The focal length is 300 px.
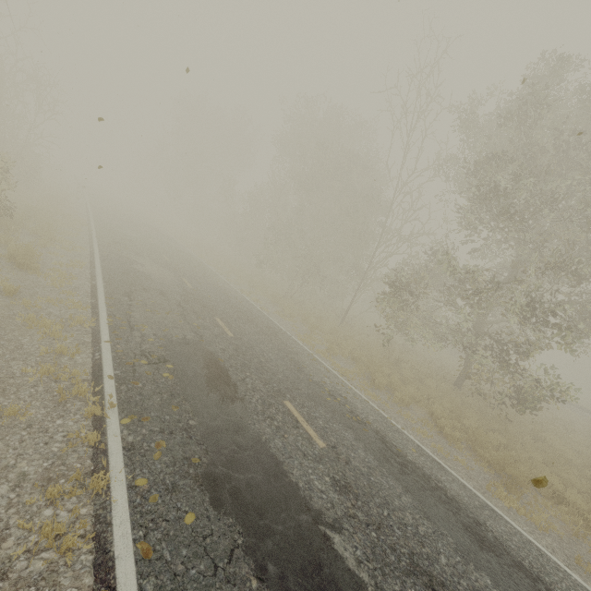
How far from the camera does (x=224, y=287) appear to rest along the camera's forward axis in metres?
16.8

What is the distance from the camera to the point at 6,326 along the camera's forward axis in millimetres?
6102

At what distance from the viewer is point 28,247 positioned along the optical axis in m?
9.20

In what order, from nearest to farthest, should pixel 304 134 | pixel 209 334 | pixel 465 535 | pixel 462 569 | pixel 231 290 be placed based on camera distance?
pixel 462 569
pixel 465 535
pixel 209 334
pixel 231 290
pixel 304 134

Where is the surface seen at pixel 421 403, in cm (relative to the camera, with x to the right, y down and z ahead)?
(500, 426, 1171)

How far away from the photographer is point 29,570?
275cm

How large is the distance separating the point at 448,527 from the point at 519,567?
123cm

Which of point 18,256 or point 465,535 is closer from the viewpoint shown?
point 465,535

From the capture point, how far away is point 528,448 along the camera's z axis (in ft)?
37.1

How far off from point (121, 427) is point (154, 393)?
102cm

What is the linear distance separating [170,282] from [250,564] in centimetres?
1163

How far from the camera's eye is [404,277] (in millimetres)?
15359

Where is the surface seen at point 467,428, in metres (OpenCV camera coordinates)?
(6.47, 4.97, 11.09)

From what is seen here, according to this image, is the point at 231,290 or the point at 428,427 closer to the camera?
the point at 428,427

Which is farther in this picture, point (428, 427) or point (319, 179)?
point (319, 179)

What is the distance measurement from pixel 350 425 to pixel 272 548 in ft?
13.1

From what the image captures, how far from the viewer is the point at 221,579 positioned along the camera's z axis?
3.13 metres

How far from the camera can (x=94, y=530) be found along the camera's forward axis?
3.24 metres

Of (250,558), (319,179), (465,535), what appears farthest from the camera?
(319,179)

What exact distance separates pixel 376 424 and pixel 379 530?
362cm

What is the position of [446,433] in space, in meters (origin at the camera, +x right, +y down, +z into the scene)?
(4.91, 4.49, 9.61)

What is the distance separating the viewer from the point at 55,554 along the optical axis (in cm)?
295
